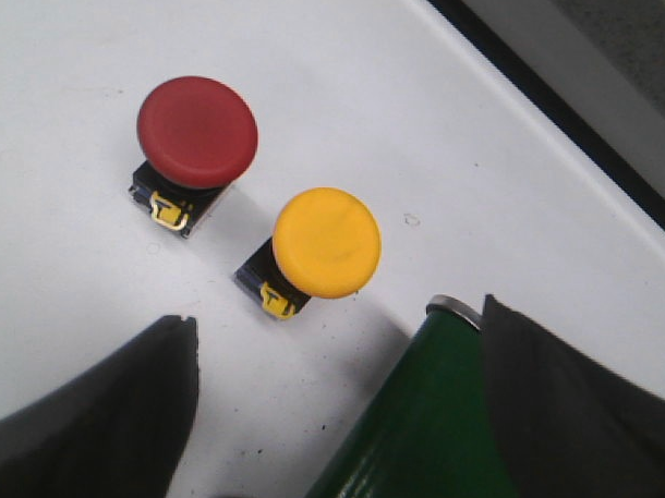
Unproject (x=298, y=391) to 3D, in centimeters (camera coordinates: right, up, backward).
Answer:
(-1.5, -6.3, -23.9)

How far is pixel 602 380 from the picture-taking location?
0.271 feet

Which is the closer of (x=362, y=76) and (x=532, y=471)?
(x=532, y=471)

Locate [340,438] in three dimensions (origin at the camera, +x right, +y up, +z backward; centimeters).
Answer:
(0.4, -8.3, -24.0)

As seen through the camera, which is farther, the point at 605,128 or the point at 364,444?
the point at 605,128

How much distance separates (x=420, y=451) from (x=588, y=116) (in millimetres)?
233

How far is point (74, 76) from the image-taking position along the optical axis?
0.236 metres

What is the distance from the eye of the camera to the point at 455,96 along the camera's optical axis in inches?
11.96

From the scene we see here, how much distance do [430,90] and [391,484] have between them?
0.208 metres

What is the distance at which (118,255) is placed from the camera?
227mm

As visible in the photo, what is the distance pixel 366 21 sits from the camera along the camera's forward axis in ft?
0.966

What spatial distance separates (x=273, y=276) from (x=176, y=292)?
2.06 inches

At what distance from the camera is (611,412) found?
2.88 inches

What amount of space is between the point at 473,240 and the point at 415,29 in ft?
0.412

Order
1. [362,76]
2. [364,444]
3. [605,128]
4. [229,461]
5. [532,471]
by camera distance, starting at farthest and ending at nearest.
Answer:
[605,128], [362,76], [229,461], [364,444], [532,471]

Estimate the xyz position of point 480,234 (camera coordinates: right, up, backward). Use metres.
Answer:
(0.080, 0.008, -0.290)

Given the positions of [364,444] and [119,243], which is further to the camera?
[119,243]

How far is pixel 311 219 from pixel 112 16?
0.152 m

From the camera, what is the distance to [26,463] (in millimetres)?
61

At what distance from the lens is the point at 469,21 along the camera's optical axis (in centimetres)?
31.7

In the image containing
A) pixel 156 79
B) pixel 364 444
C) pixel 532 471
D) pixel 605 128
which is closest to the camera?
pixel 532 471

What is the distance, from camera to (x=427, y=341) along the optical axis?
0.194 metres

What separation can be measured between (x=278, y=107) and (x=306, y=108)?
0.015 meters
